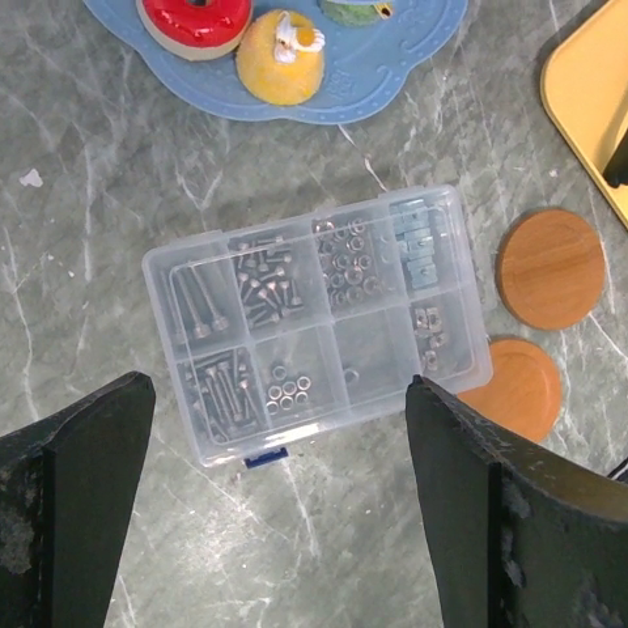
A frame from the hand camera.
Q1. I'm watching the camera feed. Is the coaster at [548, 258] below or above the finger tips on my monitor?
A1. above

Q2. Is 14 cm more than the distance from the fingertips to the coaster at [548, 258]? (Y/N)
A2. N

